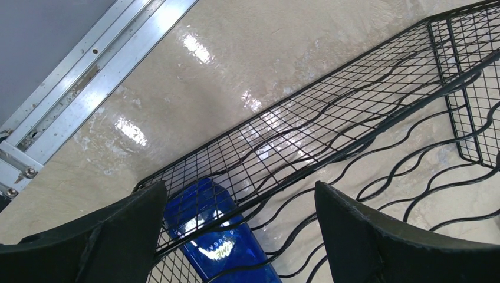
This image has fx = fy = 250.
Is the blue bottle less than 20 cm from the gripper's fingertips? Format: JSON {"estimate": true}
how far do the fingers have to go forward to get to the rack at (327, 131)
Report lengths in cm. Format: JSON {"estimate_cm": 12.6}
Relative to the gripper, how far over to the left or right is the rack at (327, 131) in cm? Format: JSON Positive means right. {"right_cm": 9.4}
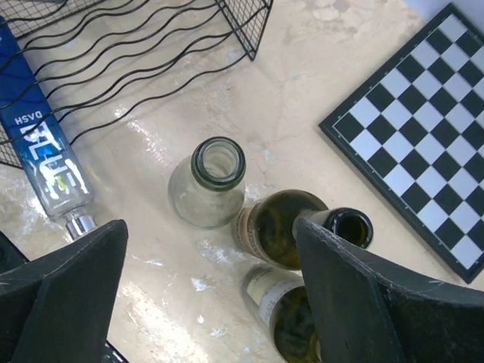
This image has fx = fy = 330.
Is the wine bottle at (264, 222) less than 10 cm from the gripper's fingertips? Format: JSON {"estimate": false}
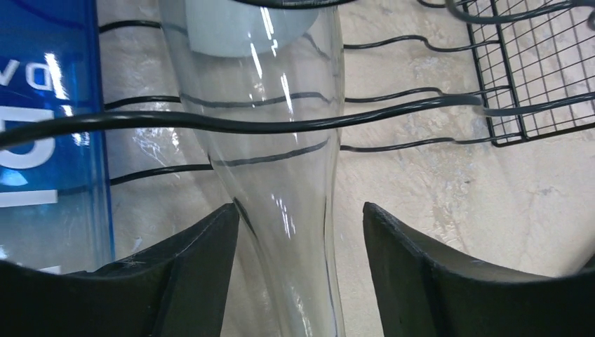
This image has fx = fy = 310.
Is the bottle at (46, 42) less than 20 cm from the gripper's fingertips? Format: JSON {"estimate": true}
